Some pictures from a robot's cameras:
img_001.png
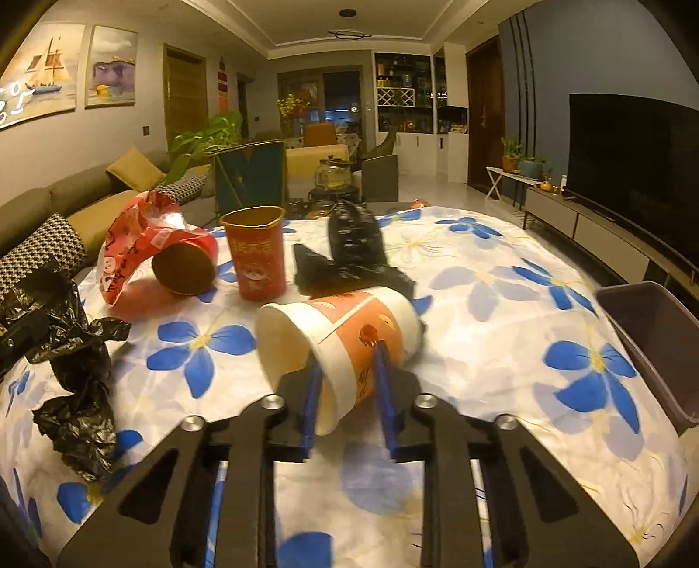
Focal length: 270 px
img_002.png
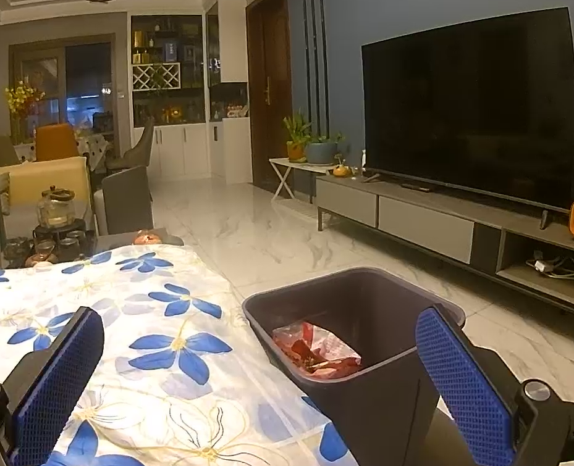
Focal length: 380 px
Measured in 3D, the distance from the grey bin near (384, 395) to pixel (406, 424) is 0.077 metres.
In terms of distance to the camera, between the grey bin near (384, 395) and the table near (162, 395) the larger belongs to the grey bin.
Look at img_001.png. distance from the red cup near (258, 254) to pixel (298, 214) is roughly 0.665 metres
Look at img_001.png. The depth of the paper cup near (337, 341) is 0.107 metres.
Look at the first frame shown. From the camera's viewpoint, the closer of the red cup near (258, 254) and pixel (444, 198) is the red cup near (258, 254).
